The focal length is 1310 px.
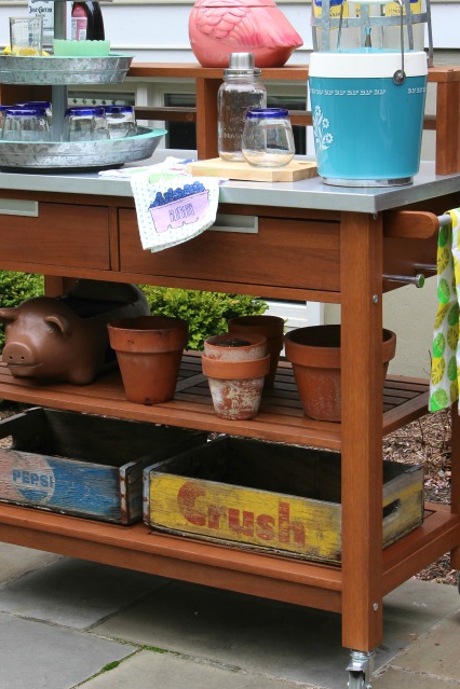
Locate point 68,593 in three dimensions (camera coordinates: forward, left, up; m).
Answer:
(3.95, 0.48, -0.75)

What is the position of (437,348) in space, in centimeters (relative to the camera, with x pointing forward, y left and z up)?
(318, -50, -1)

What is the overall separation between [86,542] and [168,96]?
10.5ft

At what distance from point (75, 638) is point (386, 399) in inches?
42.4

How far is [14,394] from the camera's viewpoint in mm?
3660

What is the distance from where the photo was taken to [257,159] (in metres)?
3.24

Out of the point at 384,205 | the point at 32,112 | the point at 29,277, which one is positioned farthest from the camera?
the point at 29,277

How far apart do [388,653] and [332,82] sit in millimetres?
1525

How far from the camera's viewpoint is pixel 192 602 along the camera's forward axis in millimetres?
3878

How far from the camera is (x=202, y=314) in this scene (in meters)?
5.48

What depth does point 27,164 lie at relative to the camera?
3.45 m

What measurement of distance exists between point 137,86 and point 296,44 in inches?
119

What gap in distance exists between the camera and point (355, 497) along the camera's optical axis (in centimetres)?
315

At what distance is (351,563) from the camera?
318 centimetres

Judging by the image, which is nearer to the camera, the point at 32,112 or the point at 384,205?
the point at 384,205

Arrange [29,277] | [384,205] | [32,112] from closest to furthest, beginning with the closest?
[384,205] → [32,112] → [29,277]

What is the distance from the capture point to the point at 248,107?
132 inches

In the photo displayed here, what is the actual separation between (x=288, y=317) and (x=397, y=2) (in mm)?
3048

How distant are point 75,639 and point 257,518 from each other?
2.17 ft

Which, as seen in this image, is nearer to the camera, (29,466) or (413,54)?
(413,54)

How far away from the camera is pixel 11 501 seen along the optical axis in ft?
12.5

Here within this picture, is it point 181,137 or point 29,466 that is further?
point 181,137

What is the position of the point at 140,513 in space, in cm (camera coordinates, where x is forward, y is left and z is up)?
(364, 25, -47)
